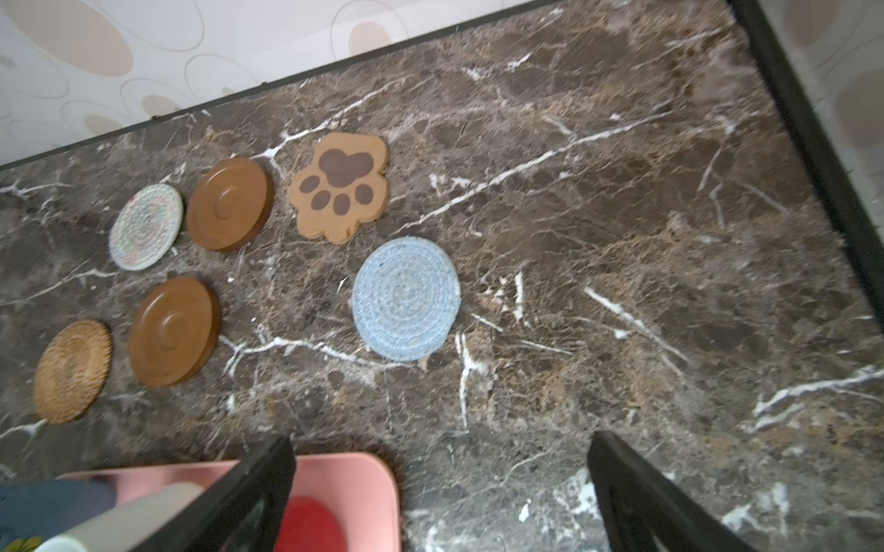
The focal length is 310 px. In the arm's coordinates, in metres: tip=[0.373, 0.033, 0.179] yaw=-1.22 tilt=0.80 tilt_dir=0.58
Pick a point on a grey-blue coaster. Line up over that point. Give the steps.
Grey-blue coaster: pixel (406, 298)
Going straight down, the gripper lands at: (487, 406)
Offset right in the picture ≈ -0.067 m
Offset up in the picture ≈ 0.086 m
Picture right, in the arm's axes = (cos(yaw), sin(yaw)) = (cos(-1.22), sin(-1.22)) = (0.344, -0.939)
Picture up, in the arm's axes = (-sin(yaw), cos(yaw)) = (0.939, 0.344)
Move = offset right × picture right + offset up × picture up = -0.067 × (0.344, -0.939) + 0.086 × (0.939, 0.344) = (0.058, 0.092) m
Goal = tip + move = (0.373, 0.033) + (0.058, 0.092) = (0.431, 0.125) m
Length of the move = √(0.058² + 0.092²) = 0.109 m
Lined up before the move (within 0.02 m)? 0.109 ≥ 0.02, so no
